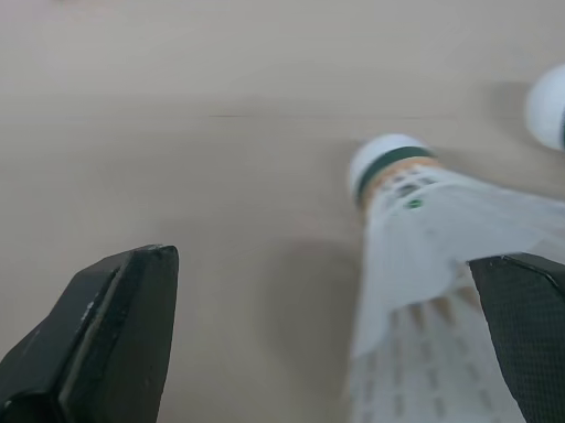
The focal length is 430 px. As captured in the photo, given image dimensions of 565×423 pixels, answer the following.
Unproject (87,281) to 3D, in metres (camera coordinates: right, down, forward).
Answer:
(-0.032, 0.012, 0.070)

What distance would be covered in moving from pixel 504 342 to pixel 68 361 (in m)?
0.078

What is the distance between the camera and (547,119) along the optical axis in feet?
0.501

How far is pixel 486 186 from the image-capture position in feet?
0.458

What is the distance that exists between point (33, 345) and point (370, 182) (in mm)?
114

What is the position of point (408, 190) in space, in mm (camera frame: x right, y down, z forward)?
(41, -7, 139)

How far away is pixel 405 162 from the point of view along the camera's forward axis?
0.146 m

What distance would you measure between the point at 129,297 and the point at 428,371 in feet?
0.284

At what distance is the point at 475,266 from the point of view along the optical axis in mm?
99

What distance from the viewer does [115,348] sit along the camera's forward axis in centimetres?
6.2

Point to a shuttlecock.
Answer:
(417,238)

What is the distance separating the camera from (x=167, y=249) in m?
0.092

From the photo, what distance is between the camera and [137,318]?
0.228ft

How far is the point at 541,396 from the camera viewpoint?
0.243ft

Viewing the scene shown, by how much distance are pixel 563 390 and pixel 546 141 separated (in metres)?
0.115
